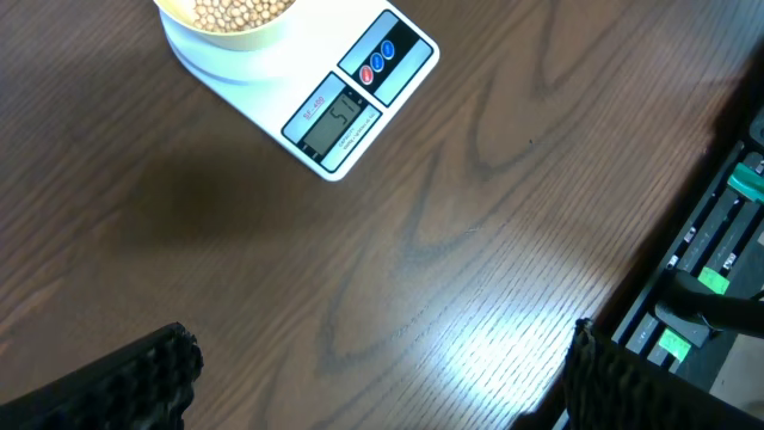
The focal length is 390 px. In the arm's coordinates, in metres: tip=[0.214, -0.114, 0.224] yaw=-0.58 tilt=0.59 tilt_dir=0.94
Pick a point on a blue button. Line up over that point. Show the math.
Blue button: at (388, 48)
Going straight down, the gripper lands at: (374, 292)
Gap right in the image ≈ 0.009 m
Gap up in the image ≈ 0.205 m
Image right, in the arm's axes = (cos(yaw), sin(yaw)) = (cos(-0.58), sin(-0.58)) = (0.836, -0.548)
Image up, in the arm's axes = (-sin(yaw), cos(yaw)) = (0.548, 0.836)
Move = gap right × image right + gap up × image up = 0.009 × (0.836, -0.548) + 0.205 × (0.548, 0.836) = (0.120, 0.166) m
New position = tip + move = (0.214, -0.114) + (0.120, 0.166) = (0.334, 0.052) m
Length of the move = √(0.120² + 0.166²) = 0.205 m
Lined up already (within 0.02 m)? 0.205 ≥ 0.02, so no
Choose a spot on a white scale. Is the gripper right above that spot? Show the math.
White scale: at (322, 85)
Going straight down, the gripper lands at: (374, 292)
Gap right in the image ≈ -0.045 m
Gap up in the image ≈ 0.169 m
Image right, in the arm's axes = (cos(yaw), sin(yaw)) = (cos(-0.58), sin(-0.58)) = (0.836, -0.548)
Image up, in the arm's axes = (-sin(yaw), cos(yaw)) = (0.548, 0.836)
Move = gap right × image right + gap up × image up = -0.045 × (0.836, -0.548) + 0.169 × (0.548, 0.836) = (0.055, 0.166) m
New position = tip + move = (0.214, -0.114) + (0.055, 0.166) = (0.269, 0.052) m
Length of the move = √(0.055² + 0.166²) = 0.175 m
Lined up (within 0.02 m)? 0.175 ≥ 0.02, so no
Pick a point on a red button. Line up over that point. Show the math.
Red button: at (367, 73)
Going straight down, the gripper lands at: (374, 292)
Gap right in the image ≈ -0.008 m
Gap up in the image ≈ 0.182 m
Image right, in the arm's axes = (cos(yaw), sin(yaw)) = (cos(-0.58), sin(-0.58)) = (0.836, -0.548)
Image up, in the arm's axes = (-sin(yaw), cos(yaw)) = (0.548, 0.836)
Move = gap right × image right + gap up × image up = -0.008 × (0.836, -0.548) + 0.182 × (0.548, 0.836) = (0.093, 0.157) m
New position = tip + move = (0.214, -0.114) + (0.093, 0.157) = (0.307, 0.043) m
Length of the move = √(0.093² + 0.157²) = 0.182 m
Lined up already (within 0.02 m)? 0.182 ≥ 0.02, so no
